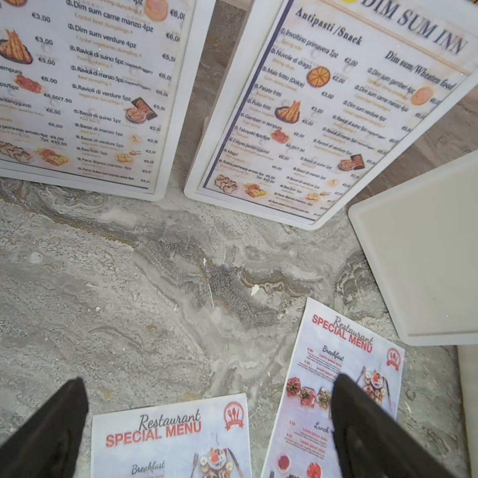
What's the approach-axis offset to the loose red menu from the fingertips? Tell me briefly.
Around 3.4 inches forward.
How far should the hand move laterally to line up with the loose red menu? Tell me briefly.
Estimate: 1.2 inches to the left.
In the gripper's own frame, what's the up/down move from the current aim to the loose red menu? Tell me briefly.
The loose red menu is 7.2 inches down.
